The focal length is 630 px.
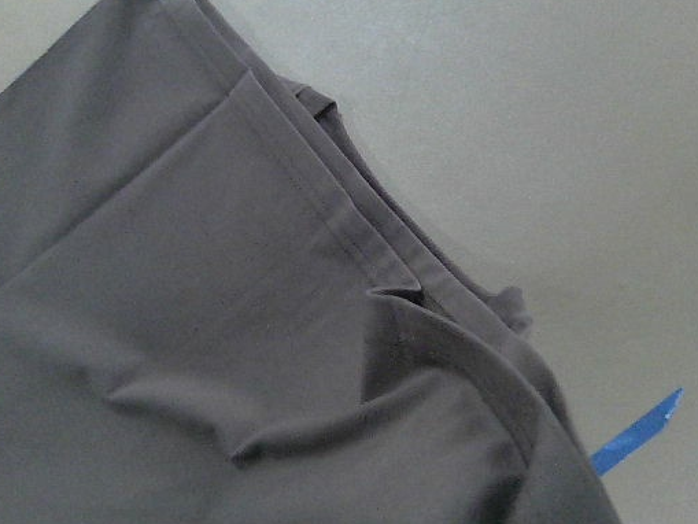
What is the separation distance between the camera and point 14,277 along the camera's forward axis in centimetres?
39.6

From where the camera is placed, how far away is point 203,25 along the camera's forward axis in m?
0.389

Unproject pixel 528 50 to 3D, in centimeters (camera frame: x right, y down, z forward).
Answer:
(9.6, -11.4, 33.9)

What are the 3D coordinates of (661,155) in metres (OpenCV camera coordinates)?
(0.157, -0.053, 0.316)

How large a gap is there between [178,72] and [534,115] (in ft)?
0.696

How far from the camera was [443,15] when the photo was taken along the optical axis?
0.354 meters

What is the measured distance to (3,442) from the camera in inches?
14.94

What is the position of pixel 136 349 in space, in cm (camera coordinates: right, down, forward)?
(-12.3, 5.0, 36.9)

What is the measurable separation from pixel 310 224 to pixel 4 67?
0.241 m

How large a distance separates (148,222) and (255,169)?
73mm

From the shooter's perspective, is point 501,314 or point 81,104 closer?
point 501,314

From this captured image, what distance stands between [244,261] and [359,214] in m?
0.071

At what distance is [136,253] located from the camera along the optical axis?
0.378m

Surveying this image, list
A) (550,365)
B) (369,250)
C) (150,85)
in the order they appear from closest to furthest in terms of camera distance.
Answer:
1. (550,365)
2. (369,250)
3. (150,85)

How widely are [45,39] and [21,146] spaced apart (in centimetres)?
7.3

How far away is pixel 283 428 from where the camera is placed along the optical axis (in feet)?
1.099

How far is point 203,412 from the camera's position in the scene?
1.143 feet

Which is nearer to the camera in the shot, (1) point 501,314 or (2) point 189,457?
(1) point 501,314

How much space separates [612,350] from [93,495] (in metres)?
0.290

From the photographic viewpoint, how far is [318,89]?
1.198ft

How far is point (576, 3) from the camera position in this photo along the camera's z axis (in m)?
0.337

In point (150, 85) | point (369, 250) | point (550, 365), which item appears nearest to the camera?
point (550, 365)
